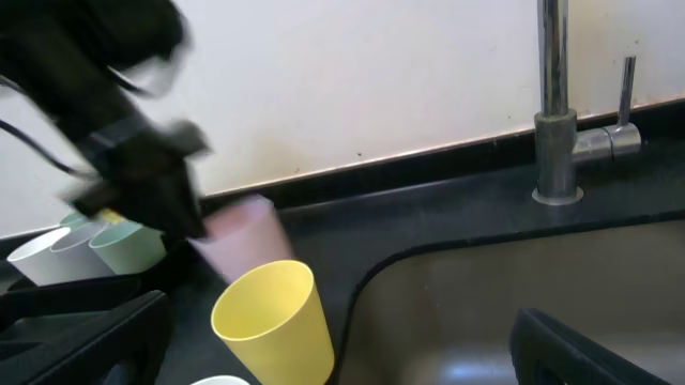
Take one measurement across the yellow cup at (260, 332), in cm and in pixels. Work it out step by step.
Real size ≈ 6.7 cm
Edges: (225, 342), (323, 316)
Size in the image = √((323 − 225)² + (342 − 316)²) = 101 px
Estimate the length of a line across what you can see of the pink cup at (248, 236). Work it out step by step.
Real size ≈ 7.7 cm
Edges: (202, 255), (280, 223)
Size in the image = √((280 − 202)² + (255 − 223)²) = 84 px
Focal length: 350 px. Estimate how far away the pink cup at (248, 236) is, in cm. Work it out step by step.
Depth = focal length × real size / size in the image = 350 × 7.7 / 84 = 32.1 cm
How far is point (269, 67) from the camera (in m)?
0.470
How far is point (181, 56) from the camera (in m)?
0.482
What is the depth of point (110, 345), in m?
0.072
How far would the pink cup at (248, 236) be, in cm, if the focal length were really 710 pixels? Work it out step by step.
Depth = focal length × real size / size in the image = 710 × 7.7 / 84 = 65.1 cm
